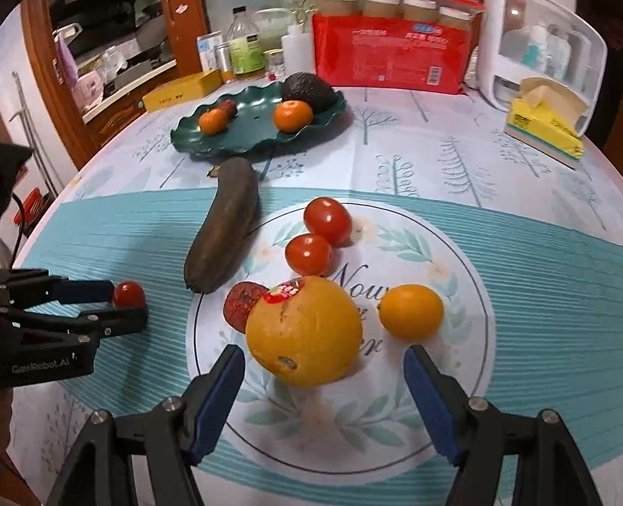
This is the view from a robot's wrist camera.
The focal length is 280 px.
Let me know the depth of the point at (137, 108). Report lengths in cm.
119.1 centimeters

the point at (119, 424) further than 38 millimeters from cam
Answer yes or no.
Yes

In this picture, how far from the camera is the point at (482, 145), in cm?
28.7 centimeters

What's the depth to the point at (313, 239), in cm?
17.2 centimeters

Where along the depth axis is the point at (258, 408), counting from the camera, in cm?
13.0 centimeters

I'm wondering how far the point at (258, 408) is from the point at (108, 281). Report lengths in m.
0.162 meters

